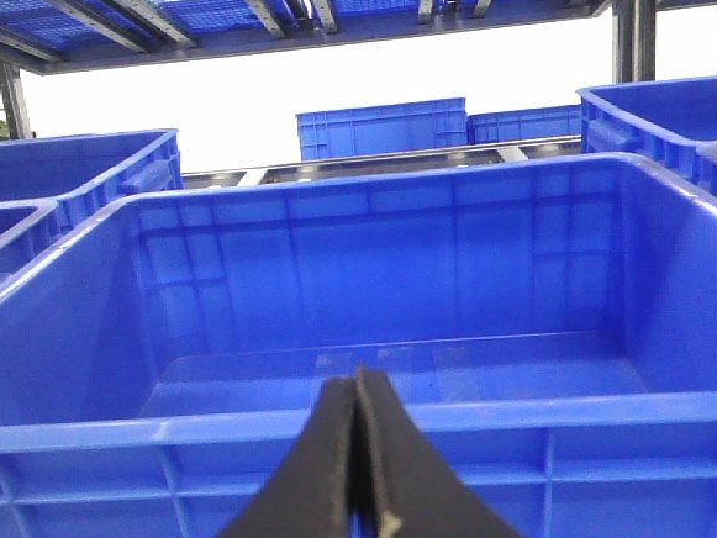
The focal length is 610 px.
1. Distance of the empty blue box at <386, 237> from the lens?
516 millimeters.
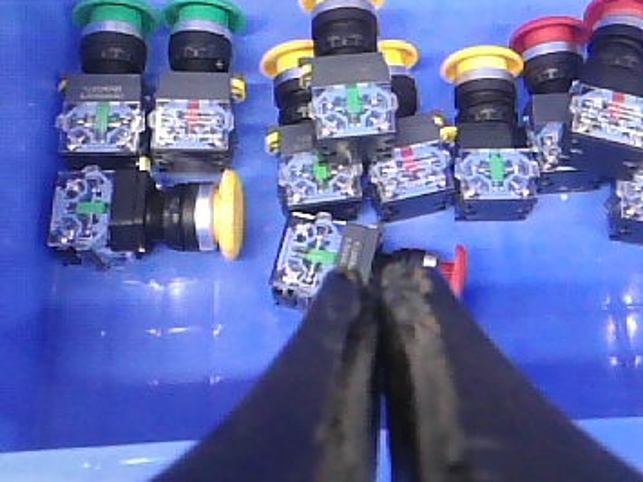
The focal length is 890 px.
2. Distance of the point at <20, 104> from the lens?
352 millimeters.
